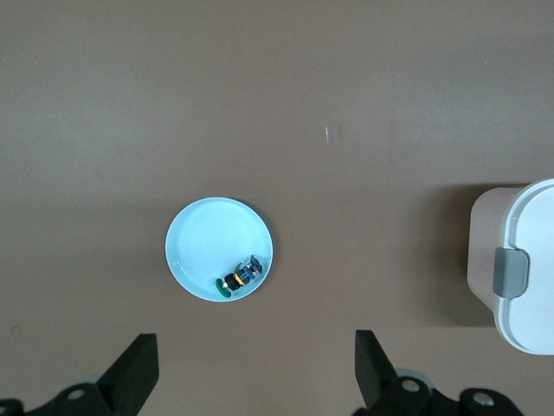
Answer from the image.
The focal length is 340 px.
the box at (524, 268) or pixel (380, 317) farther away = pixel (380, 317)
